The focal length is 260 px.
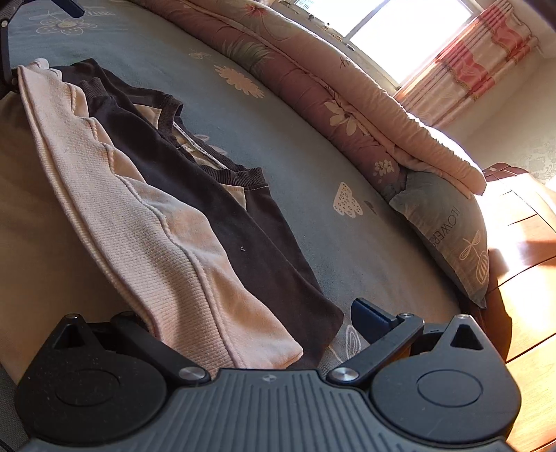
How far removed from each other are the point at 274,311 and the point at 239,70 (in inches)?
27.00

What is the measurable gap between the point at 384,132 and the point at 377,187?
0.162 meters

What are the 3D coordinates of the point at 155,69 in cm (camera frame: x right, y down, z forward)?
(-20.3, -30.4, 35.6)

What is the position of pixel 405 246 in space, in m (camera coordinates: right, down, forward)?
(0.315, 0.016, 0.545)

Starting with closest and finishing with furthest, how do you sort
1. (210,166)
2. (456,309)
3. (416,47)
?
1. (210,166)
2. (456,309)
3. (416,47)

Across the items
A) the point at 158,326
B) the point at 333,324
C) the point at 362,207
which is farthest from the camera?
the point at 362,207

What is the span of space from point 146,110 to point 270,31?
22.47 inches

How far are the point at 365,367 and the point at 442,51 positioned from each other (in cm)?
236.7

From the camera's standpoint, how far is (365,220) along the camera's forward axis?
1.555 feet

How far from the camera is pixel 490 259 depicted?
2.022ft

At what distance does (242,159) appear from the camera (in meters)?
0.334

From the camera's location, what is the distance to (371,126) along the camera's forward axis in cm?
64.8

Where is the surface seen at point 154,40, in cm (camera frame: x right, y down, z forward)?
(-27.5, -47.5, 43.8)

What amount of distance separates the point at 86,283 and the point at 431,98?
2314 millimetres

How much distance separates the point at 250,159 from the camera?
1.148ft

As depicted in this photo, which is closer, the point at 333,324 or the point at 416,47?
the point at 333,324

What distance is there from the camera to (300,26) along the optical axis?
22.99 inches

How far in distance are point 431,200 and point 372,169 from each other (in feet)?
0.610

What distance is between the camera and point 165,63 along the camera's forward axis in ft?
1.282

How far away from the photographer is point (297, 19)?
1673mm

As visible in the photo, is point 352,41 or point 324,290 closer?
point 324,290

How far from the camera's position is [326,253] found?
325mm
